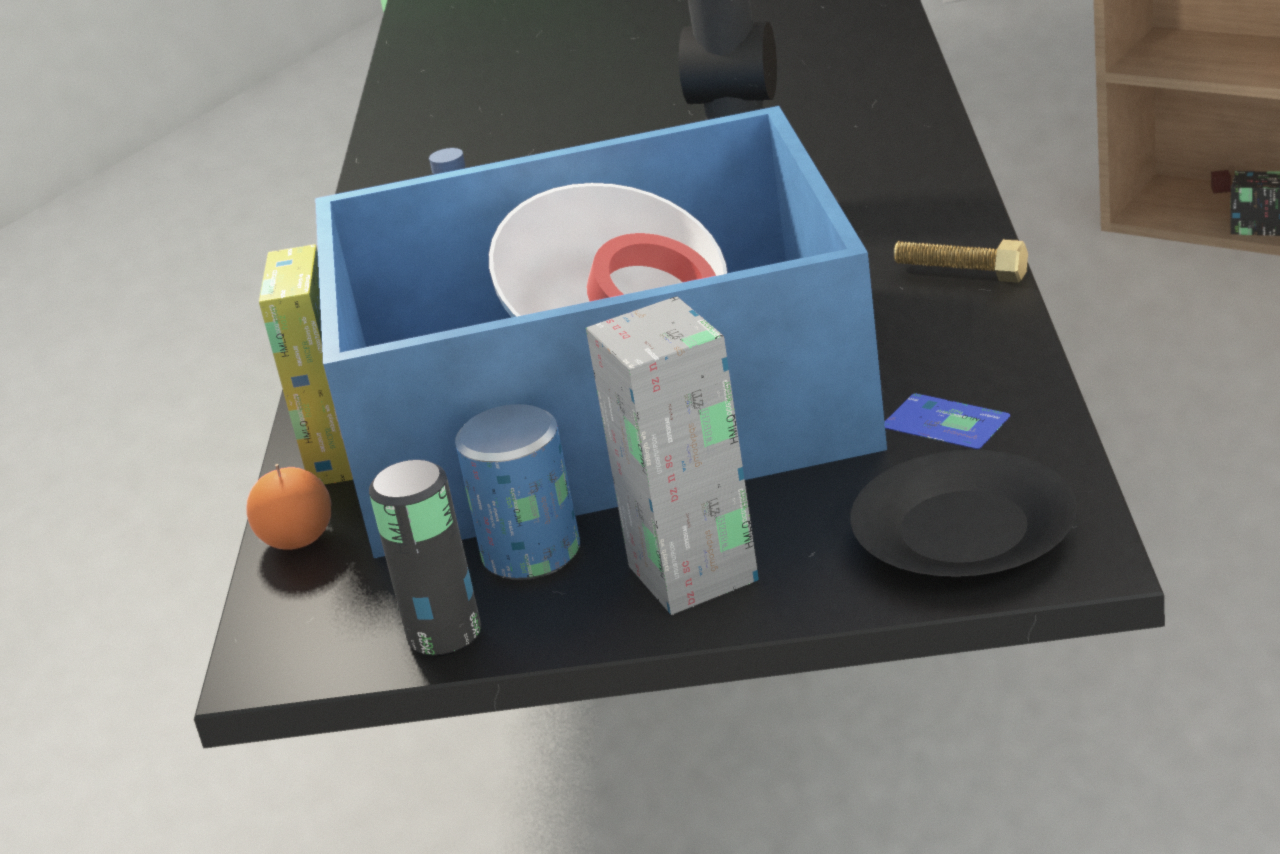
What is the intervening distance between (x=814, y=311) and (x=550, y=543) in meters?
0.26

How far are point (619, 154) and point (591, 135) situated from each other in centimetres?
46.9

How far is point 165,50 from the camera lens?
166.88 inches

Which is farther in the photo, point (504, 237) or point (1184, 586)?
point (1184, 586)

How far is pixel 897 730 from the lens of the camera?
2.32m

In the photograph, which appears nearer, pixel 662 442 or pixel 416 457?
pixel 662 442

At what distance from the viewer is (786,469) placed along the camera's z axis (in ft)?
5.08

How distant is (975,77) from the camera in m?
3.91

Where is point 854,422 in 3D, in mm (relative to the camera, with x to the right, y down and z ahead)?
(163, -3, 1538)

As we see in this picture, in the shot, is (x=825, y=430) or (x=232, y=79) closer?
(x=825, y=430)

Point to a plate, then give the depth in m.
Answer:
(963, 513), 1.460 m

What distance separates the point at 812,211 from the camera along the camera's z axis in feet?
5.23

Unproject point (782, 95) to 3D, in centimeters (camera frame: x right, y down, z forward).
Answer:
(15.4, -35.8, 218.9)

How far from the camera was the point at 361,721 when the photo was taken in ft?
4.59

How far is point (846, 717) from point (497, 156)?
0.76 metres

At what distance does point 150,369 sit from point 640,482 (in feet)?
7.08

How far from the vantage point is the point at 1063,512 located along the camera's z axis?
142.4 cm

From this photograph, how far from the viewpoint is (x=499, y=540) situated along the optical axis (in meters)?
1.46
